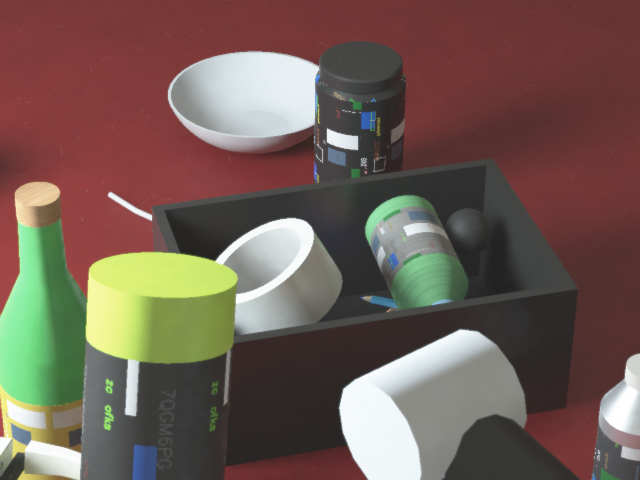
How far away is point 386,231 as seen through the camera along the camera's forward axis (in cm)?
162.2

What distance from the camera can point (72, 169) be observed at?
6.219ft

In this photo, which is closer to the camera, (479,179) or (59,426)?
(59,426)

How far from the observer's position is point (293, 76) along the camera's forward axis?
1992mm

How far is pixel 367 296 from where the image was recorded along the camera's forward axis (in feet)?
5.448

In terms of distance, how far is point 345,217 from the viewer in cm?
167.4

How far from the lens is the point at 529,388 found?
62.11 inches

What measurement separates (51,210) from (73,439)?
0.589ft

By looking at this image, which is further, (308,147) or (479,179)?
(308,147)

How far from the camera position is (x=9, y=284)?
5.697ft

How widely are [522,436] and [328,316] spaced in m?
0.691

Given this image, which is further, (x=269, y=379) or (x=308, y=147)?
(x=308, y=147)

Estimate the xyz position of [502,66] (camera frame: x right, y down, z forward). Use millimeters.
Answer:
(193, -184, 2073)

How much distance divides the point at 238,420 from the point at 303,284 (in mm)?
117

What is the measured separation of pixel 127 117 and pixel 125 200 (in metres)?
0.154

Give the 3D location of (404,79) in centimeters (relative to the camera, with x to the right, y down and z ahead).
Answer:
(7.7, -14.6, 178.3)

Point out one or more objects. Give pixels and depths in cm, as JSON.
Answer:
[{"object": "ball", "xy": [468, 231], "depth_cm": 163.2}]

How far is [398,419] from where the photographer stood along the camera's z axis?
0.994 m
